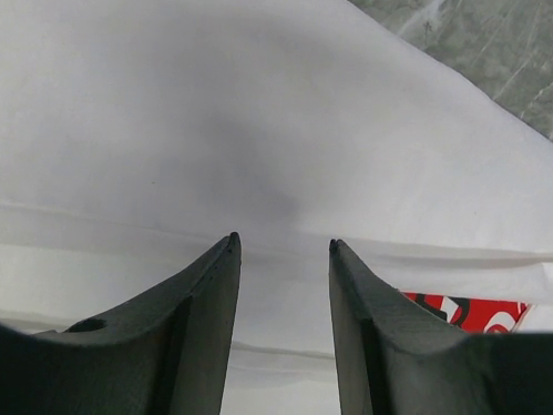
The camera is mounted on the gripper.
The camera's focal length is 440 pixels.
What is the range offset of the spot at pixel (x=525, y=250) behind the spot at pixel (x=188, y=117)? Answer in a sentence. From the viewpoint, the spot at pixel (x=525, y=250) is farther than the spot at pixel (x=188, y=117) by approximately 11.7cm.
What is the range offset of the spot at pixel (x=512, y=95) behind the spot at pixel (x=106, y=282)? Answer in a sentence. From the viewpoint, the spot at pixel (x=512, y=95) is farther than the spot at pixel (x=106, y=282) by approximately 4.9cm.
What is the range offset of the spot at pixel (x=545, y=142) behind the spot at pixel (x=121, y=251)? Answer in a sentence. From the viewpoint, the spot at pixel (x=545, y=142) is farther than the spot at pixel (x=121, y=251) by approximately 7.5cm.
Kindly provide the distance between the spot at pixel (x=525, y=250) and the spot at pixel (x=512, y=95). Answer in a sentence. A straight line from the spot at pixel (x=525, y=250) to the spot at pixel (x=512, y=95) would be 11.1cm long.
what is distance between the spot at pixel (x=188, y=117) and the spot at pixel (x=106, y=282)
Answer in a sentence. The spot at pixel (x=106, y=282) lies at a distance from the spot at pixel (x=188, y=117) of about 7.3cm.
Find the distance between the spot at pixel (x=11, y=157) and the camera. Answer in a sentence. In camera coordinates, the spot at pixel (x=11, y=157) has a depth of 14.6cm.
Q: distance between the spot at pixel (x=545, y=142) and the spot at pixel (x=11, y=157)? Answer in a sentence. The Euclidean distance from the spot at pixel (x=545, y=142) to the spot at pixel (x=11, y=157) measures 26.9cm.
